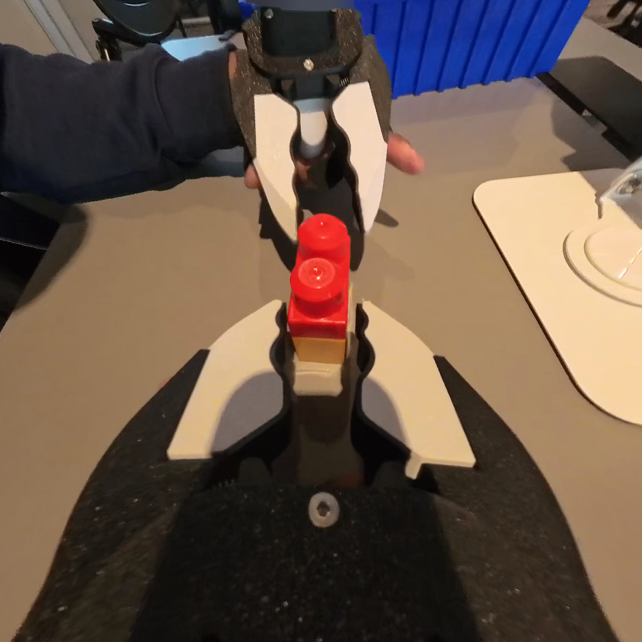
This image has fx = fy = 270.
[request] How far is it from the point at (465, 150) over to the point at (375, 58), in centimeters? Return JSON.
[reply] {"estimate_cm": 17.9}
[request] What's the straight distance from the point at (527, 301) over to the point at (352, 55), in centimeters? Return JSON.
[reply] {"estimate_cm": 20.4}
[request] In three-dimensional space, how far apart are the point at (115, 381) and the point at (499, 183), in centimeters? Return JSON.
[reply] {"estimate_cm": 37.0}
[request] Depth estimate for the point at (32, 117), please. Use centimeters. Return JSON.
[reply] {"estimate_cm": 23.9}
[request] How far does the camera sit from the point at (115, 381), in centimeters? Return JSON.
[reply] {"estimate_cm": 18.8}
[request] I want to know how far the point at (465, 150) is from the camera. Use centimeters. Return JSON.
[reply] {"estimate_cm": 29.7}
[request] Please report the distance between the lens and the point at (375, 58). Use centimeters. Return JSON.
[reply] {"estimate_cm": 17.0}
